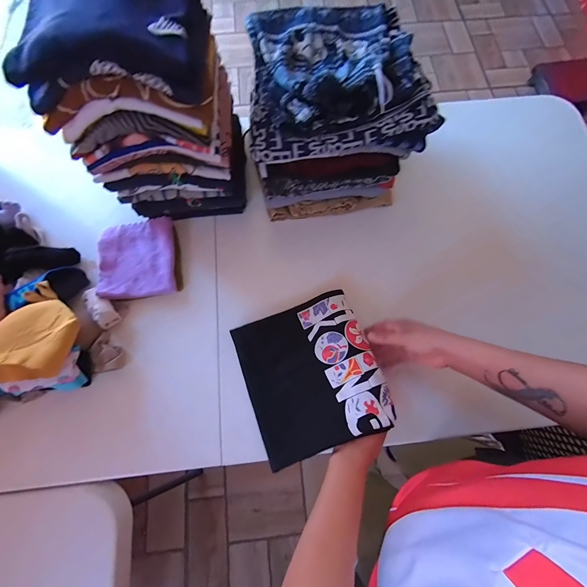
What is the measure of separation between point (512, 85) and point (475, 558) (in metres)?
2.371

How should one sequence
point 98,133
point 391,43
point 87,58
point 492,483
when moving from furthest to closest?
point 391,43 → point 98,133 → point 87,58 → point 492,483

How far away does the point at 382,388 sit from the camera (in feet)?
1.460

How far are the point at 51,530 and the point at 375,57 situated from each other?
2.975 feet

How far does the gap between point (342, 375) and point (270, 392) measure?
12.1cm

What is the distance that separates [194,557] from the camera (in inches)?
40.18

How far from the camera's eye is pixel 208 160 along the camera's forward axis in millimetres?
442

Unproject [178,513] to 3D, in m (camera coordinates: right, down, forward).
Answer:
(-0.448, 0.858, 1.097)

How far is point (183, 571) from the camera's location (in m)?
1.034

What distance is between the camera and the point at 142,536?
1012 millimetres

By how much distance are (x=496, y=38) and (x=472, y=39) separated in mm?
139

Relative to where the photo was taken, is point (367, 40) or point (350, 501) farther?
point (367, 40)

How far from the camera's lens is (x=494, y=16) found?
1795 mm

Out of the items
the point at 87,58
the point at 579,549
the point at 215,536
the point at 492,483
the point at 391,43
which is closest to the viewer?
the point at 579,549

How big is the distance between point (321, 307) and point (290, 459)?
0.251 m

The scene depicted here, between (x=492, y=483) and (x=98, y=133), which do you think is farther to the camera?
(x=98, y=133)

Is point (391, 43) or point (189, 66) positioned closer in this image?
point (189, 66)

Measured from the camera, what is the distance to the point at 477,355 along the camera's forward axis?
385 mm

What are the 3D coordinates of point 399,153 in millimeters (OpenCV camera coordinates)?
(188, -247, 497)

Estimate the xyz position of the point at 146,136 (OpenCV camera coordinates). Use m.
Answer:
(-0.204, -0.217, 0.389)

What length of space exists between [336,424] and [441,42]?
2.406 meters

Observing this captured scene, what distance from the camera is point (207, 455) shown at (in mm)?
482

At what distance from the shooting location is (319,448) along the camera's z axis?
42.6 centimetres
